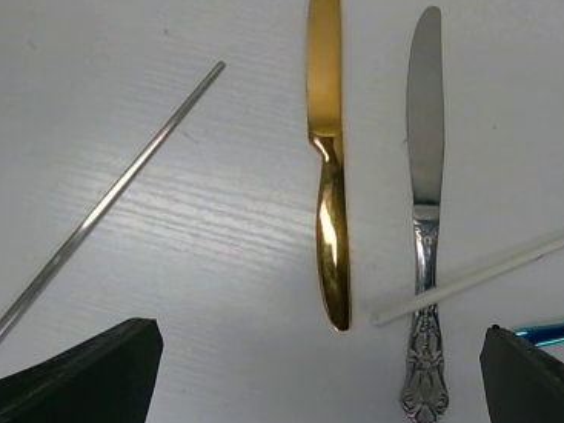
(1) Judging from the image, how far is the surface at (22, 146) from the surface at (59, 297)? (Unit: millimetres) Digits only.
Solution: 82
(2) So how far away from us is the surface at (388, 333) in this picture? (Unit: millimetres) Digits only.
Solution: 321
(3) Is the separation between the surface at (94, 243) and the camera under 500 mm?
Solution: yep
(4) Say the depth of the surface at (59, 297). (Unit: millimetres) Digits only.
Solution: 329
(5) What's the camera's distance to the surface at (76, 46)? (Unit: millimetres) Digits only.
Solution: 341
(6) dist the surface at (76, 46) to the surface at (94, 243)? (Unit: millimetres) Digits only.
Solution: 105
